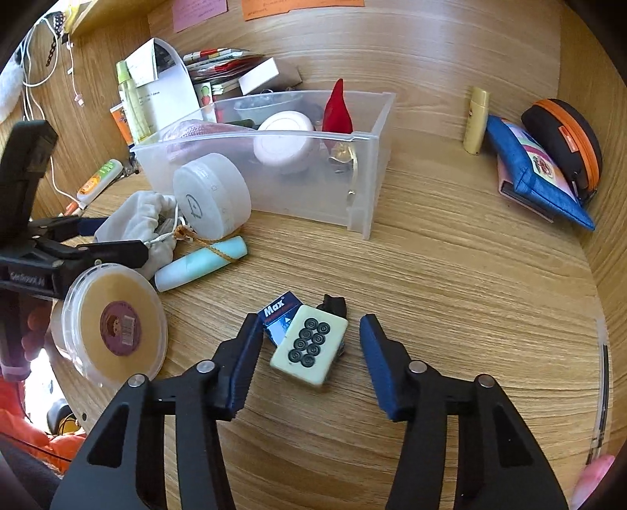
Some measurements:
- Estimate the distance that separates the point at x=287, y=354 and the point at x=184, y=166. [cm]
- 14.2 centimetres.
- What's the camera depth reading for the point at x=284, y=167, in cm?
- 15.5 centimetres.
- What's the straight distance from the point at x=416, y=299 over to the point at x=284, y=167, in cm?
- 12.1 centimetres.
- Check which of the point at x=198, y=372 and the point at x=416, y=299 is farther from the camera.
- The point at x=416, y=299.
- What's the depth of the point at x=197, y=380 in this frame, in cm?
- 6.6 centimetres.
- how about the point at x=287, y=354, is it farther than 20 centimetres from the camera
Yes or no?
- No.
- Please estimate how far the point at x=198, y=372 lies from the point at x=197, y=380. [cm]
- 0.4 centimetres.
